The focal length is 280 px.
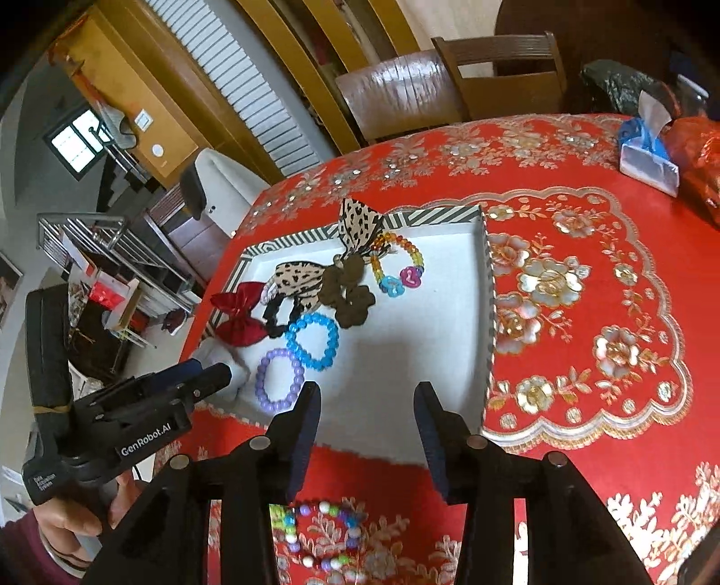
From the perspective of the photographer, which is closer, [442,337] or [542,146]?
[442,337]

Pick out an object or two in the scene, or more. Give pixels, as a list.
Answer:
- purple bead bracelet [279,380]
- rainbow bracelet [396,266]
- blue bead bracelet [313,341]

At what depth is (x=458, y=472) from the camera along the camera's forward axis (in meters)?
0.07

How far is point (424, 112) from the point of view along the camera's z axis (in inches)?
26.94

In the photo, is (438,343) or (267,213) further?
(267,213)

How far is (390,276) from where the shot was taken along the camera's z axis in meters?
0.27

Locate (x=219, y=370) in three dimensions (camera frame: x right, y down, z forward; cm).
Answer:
(-10.5, 3.7, 18.2)

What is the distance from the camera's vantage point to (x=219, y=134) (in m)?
0.80

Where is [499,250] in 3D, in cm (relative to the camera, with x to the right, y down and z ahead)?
(13.3, -6.7, 24.2)

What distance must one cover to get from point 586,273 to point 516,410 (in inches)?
5.61

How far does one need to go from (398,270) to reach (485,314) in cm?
10.5

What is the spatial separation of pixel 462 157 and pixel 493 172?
0.217 feet

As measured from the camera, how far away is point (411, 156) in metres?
0.39

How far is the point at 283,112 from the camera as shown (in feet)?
2.54

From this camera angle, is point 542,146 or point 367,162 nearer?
point 542,146

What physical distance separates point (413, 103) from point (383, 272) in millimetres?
748

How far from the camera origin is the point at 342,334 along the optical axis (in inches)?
10.43

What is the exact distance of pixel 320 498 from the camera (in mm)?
193
